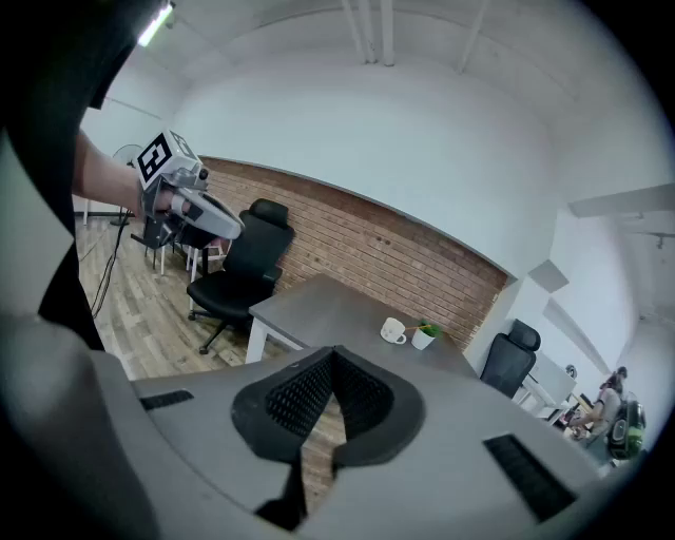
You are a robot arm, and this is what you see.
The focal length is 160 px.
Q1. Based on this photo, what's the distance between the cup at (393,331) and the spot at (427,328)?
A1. ~20.8 centimeters

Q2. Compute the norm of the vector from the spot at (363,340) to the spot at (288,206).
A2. ~120.6 centimeters

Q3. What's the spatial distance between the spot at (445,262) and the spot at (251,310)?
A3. ~128.2 centimeters

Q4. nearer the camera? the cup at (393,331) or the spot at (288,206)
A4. the cup at (393,331)

